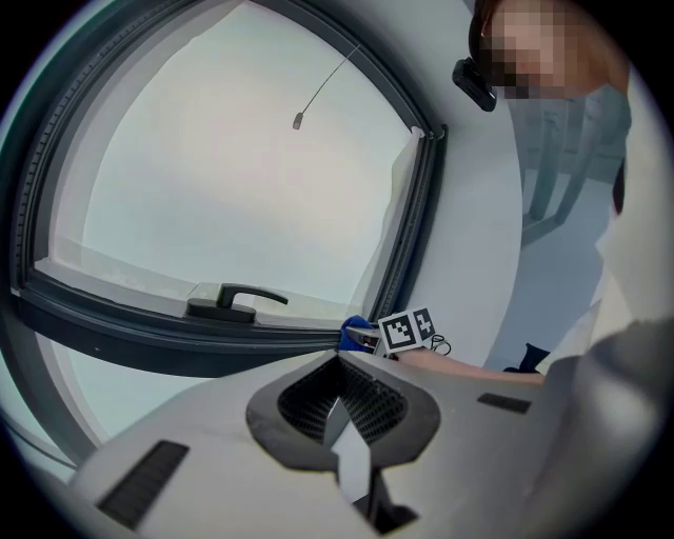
Question: How far is the spot at 222,255 from me, looking through this camera? Give it in inches. Just the number.
Answer: 9.4

Question: How far are the spot at 222,255 and the spot at 441,196 from each other? Give it in inches. Just the number.
Answer: 24.1

Question: Need depth of the spot at 441,196 from the camera. Give it in inches. Just the number.
Answer: 17.2

Question: Range to the spot at 383,233? Give it in inches. Just the number.
Answer: 17.8

Question: Depth estimate for the spot at 353,284, please. Give it in inches. Just the number.
Answer: 17.3

Question: is the spot at 478,334 more distant from the lens than the spot at 402,139
True or false?
Answer: False

Question: What depth does the camera see the spot at 198,265 at? Give it in inches. Just the number.
Answer: 8.6

Question: Tell me how far it is between the spot at 402,139 and the spot at 478,334. Give it in inches. Just the number.
Answer: 24.7

